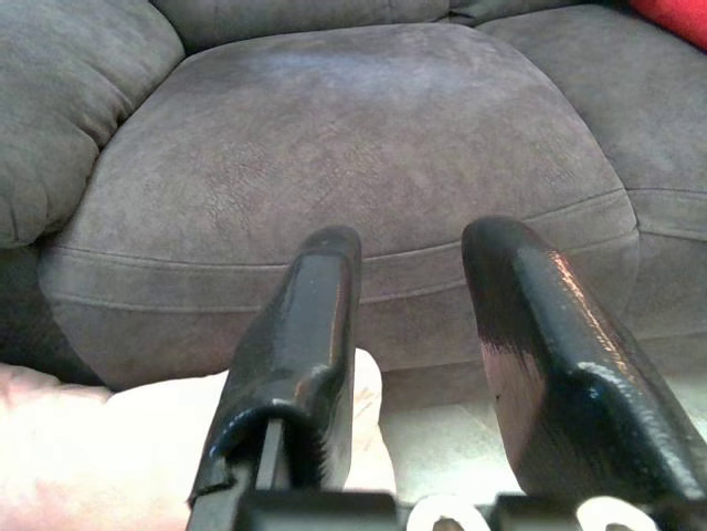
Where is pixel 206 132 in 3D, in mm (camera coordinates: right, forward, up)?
(-135, 413, 112)

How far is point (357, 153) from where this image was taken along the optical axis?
385 mm

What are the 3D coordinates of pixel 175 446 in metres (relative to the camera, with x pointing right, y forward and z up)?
(-0.142, 0.356, -0.154)

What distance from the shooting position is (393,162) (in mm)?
381

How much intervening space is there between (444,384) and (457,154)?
0.253 meters

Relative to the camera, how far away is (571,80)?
49.0cm

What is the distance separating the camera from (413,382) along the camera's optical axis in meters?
0.477

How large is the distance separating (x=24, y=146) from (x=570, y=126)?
18.03 inches

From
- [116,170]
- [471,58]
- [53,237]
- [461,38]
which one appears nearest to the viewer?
[53,237]

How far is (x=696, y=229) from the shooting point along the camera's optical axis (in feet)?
1.264

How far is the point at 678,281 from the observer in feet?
1.340

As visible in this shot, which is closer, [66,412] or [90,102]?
[66,412]

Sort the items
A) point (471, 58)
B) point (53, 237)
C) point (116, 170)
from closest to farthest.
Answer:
point (53, 237) < point (116, 170) < point (471, 58)

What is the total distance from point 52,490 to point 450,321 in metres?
0.351

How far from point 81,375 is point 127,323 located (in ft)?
0.336

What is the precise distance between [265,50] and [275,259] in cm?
35.1

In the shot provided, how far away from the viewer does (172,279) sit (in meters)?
0.357

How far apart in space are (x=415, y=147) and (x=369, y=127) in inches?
1.86

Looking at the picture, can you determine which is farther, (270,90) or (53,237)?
(270,90)

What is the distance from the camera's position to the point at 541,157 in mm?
392

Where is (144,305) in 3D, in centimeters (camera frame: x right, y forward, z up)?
(-16.9, 36.2, -4.2)

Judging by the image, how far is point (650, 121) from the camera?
1.383ft

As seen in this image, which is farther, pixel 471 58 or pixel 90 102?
pixel 471 58
